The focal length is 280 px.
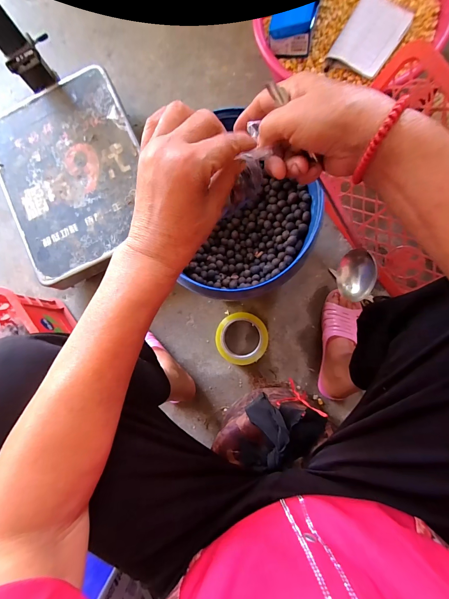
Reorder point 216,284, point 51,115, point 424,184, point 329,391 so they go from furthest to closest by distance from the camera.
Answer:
point 51,115 > point 329,391 > point 216,284 > point 424,184

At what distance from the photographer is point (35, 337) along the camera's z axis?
9.42 inches

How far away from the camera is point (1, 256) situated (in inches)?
27.56

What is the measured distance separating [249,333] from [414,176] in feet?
1.568

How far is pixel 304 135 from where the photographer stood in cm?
20.2

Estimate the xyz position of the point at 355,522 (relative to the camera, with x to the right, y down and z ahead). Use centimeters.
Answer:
(10.2, 17.4, 20.9)

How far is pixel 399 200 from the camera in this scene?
199 millimetres

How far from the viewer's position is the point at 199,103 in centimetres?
68.5

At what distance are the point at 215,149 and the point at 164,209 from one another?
0.175 feet

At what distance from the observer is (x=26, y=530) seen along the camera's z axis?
0.159 metres

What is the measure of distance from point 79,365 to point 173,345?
0.455 metres

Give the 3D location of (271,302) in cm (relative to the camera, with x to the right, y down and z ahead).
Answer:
(10.6, 0.9, 62.7)

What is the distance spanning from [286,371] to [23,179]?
0.713 metres

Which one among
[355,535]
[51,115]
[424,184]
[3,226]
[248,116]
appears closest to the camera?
[424,184]

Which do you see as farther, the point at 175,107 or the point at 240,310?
the point at 240,310

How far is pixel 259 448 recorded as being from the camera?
0.432 metres

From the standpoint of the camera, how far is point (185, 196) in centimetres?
19.3

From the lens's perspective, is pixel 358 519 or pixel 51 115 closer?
pixel 358 519

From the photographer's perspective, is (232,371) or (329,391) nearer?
(329,391)

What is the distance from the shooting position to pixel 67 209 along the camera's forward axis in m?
0.589

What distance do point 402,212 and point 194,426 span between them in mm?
579

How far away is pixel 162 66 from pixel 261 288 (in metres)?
0.694

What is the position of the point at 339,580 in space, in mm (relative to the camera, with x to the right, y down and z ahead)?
(71, 175, 165)
